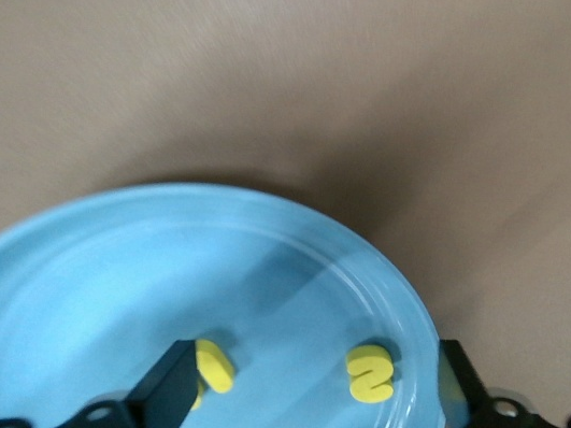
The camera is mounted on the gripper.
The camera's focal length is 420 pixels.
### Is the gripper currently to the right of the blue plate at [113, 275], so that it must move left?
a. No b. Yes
b

